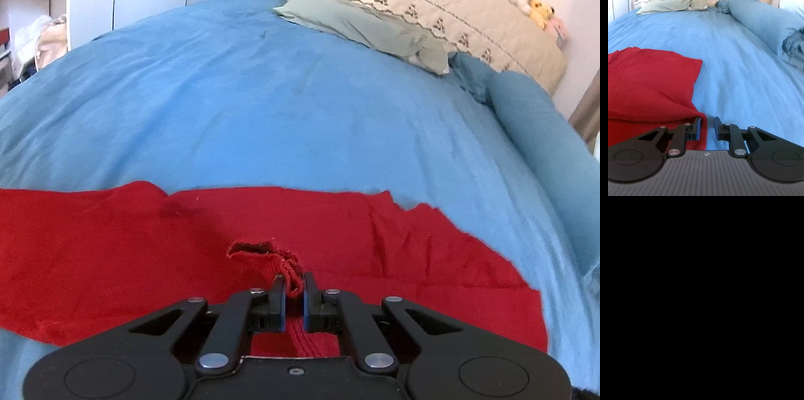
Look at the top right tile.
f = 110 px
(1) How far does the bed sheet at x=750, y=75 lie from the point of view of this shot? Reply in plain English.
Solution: Roughly 9.3 inches from the viewpoint.
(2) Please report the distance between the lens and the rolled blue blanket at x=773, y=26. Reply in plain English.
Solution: 11.9 inches from the camera.
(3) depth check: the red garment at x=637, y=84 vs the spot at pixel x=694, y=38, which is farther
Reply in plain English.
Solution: the spot at pixel x=694, y=38
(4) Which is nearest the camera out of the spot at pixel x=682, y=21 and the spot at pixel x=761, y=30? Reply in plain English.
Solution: Closer: the spot at pixel x=761, y=30
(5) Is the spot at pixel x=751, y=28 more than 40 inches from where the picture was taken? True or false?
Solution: False.
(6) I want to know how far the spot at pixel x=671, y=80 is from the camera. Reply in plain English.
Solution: I'd say 6.7 inches.
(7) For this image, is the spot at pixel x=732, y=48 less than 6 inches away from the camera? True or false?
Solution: False.
